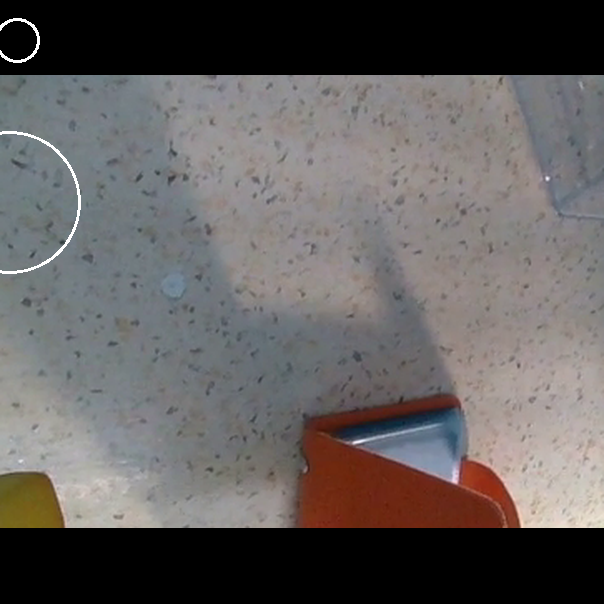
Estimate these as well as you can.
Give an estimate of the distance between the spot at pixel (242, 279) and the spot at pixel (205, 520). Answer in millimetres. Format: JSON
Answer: {"answer_mm": 85}
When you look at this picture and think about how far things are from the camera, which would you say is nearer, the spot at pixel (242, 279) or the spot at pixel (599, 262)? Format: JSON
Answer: {"answer": "spot at pixel (242, 279)"}
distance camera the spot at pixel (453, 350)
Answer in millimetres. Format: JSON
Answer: {"answer_mm": 256}
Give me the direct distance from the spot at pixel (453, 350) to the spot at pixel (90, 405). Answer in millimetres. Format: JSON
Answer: {"answer_mm": 135}
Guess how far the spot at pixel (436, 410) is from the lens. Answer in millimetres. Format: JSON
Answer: {"answer_mm": 254}
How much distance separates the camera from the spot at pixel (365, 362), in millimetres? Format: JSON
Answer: {"answer_mm": 239}
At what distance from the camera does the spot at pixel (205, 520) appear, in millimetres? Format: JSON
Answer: {"answer_mm": 229}
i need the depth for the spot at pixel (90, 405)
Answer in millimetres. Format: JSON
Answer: {"answer_mm": 202}
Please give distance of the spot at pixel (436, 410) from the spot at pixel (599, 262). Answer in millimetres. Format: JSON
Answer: {"answer_mm": 104}
